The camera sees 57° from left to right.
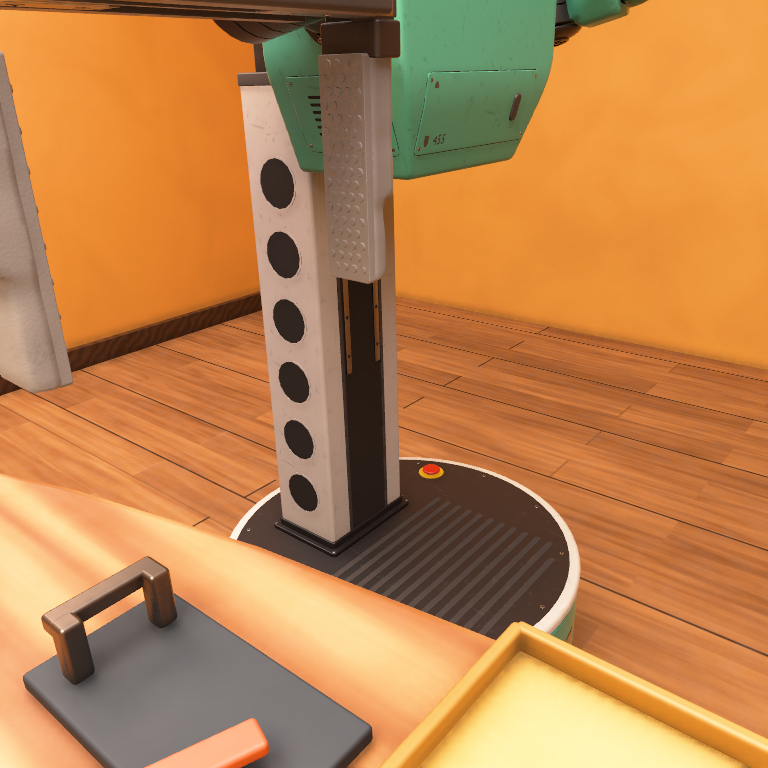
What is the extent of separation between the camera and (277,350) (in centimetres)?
107.0

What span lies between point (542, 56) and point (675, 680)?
1.027 m

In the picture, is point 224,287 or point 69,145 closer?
point 69,145

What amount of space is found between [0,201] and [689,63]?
263.1 cm

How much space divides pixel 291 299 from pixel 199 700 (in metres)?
0.777

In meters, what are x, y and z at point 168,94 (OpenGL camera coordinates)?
(-0.834, 1.120, -2.760)

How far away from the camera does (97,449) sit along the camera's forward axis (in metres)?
2.077

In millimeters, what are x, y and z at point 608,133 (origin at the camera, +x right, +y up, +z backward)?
(808, 902, -2567)

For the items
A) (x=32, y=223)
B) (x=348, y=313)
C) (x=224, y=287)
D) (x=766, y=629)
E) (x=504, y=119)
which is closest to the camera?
(x=32, y=223)

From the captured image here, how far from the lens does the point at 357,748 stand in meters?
0.257

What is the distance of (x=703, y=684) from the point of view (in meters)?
1.220

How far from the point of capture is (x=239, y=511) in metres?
1.754

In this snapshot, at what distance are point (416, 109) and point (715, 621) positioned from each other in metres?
1.135

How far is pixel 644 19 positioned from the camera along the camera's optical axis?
2372mm

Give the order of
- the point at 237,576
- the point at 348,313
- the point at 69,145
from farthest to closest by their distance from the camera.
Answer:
the point at 69,145 > the point at 348,313 > the point at 237,576

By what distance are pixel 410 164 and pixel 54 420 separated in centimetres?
187.5

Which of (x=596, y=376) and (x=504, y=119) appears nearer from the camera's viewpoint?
(x=504, y=119)

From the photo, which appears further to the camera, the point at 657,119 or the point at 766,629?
the point at 657,119

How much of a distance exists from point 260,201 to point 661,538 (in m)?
1.172

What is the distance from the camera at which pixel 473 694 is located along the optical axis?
26.9 centimetres

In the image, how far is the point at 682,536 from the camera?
63.33 inches

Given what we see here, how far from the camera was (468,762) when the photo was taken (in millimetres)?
250

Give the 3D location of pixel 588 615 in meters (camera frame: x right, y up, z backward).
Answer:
(0.397, -0.449, -1.383)
